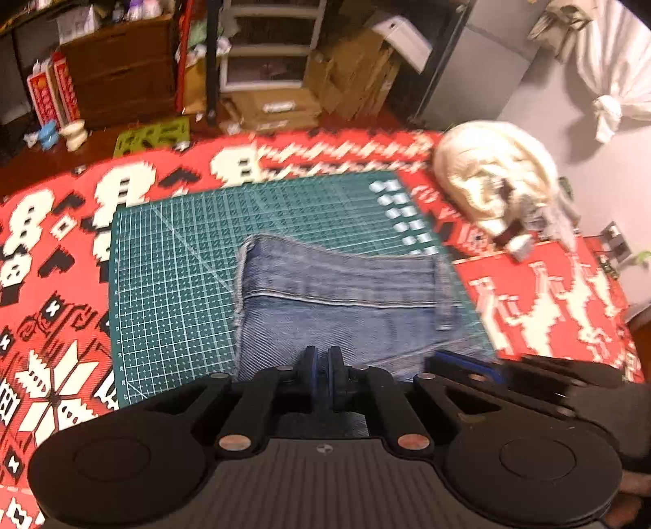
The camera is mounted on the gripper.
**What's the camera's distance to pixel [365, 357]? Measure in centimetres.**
About 18.6 centimetres.

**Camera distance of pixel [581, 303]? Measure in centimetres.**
About 29.7 centimetres.

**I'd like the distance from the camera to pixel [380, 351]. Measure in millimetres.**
About 191 millimetres.

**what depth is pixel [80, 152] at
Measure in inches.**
About 34.8 inches.

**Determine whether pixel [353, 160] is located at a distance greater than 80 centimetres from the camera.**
Nope.

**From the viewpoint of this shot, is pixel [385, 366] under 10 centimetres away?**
Nope.

